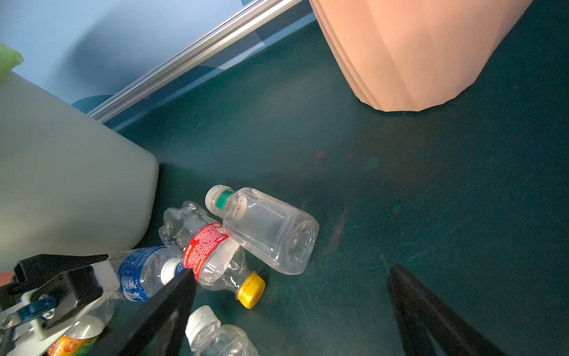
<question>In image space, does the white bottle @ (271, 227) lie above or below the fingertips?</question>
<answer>In the image, the white bottle @ (271, 227) is above the fingertips.</answer>
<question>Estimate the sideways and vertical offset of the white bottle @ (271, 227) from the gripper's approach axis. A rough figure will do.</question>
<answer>It's 12 mm to the left and 52 mm down.</answer>
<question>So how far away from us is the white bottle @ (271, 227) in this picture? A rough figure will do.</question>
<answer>About 195 mm.</answer>
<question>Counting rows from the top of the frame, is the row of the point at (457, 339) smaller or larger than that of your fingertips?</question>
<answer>The row number is larger for the point at (457, 339).</answer>
